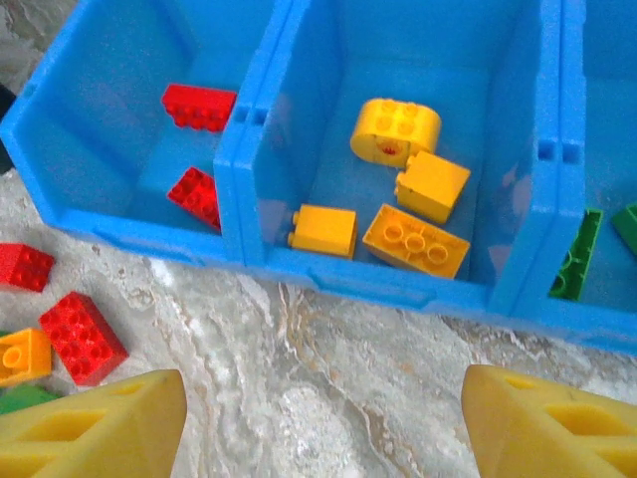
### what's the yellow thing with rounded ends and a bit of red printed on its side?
a toy building brick

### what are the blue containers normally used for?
storing and sorting small items

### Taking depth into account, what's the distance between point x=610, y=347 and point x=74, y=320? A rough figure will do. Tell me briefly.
Around 35 cm.

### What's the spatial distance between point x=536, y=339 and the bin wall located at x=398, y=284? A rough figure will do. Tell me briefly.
~11 cm

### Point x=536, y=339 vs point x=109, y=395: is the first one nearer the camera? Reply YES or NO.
NO

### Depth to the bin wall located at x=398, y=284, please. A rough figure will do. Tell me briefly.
Close to 22 cm.

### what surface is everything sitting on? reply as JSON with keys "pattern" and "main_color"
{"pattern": "marbled stone look", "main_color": "grey"}

